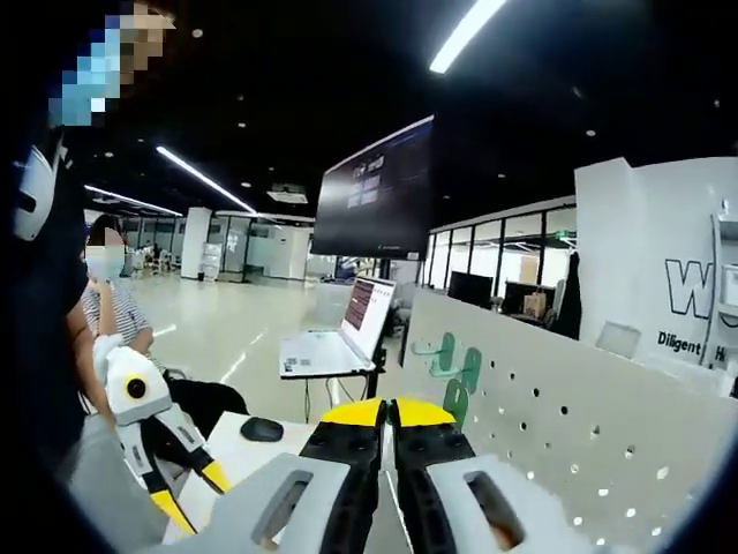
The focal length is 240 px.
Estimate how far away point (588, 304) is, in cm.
182.0
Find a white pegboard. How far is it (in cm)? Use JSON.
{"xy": [565, 435], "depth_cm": 8.6}
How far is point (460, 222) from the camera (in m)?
4.830
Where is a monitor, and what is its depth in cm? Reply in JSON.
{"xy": [370, 300], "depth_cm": 76.5}
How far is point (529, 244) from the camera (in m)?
3.624
